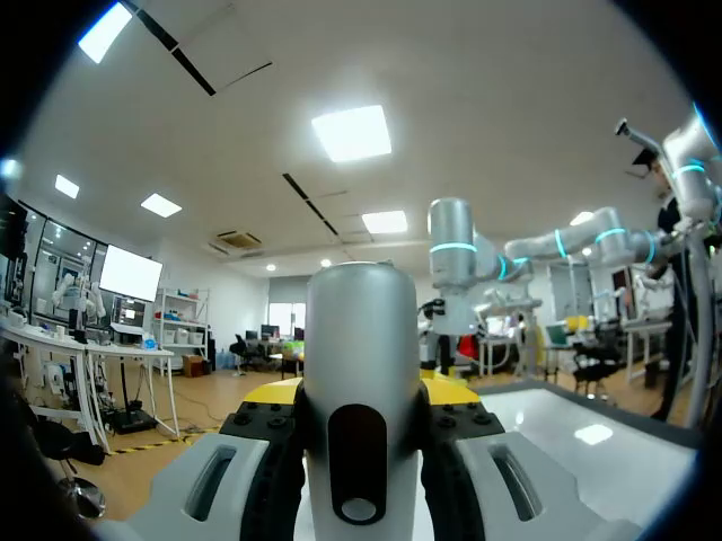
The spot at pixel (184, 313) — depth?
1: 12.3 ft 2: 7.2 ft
1
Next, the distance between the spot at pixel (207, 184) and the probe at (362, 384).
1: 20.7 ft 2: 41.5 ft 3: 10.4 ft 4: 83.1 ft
3
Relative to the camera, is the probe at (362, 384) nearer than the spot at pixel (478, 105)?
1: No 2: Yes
2
